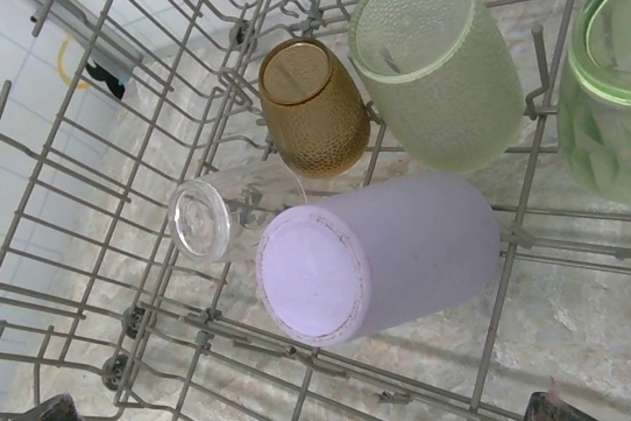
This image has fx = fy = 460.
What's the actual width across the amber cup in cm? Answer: 6.2cm
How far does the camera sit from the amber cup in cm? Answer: 28.6cm
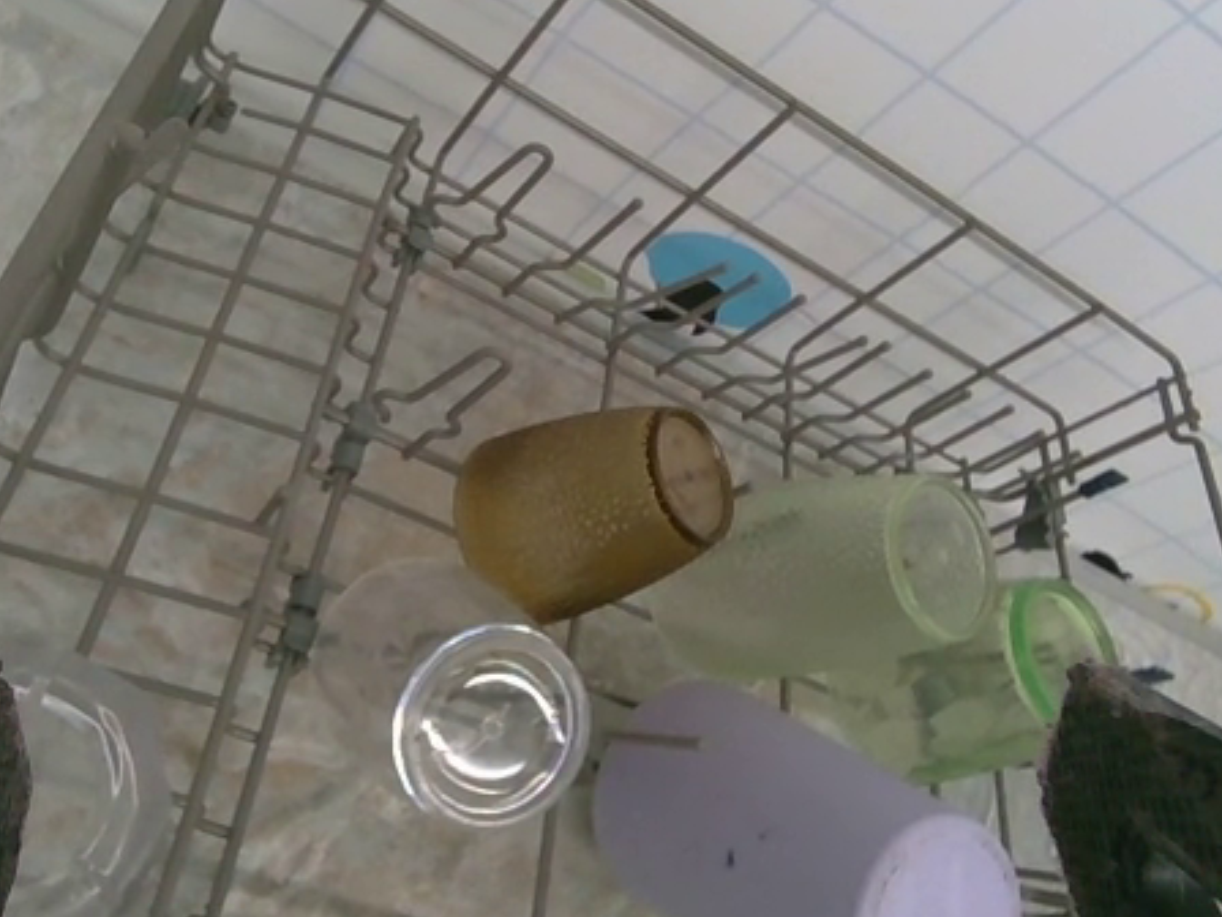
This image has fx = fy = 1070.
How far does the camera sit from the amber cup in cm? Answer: 36.1cm
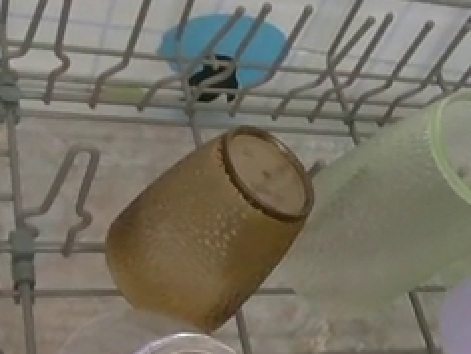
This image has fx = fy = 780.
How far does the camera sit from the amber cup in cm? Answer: 32.3cm
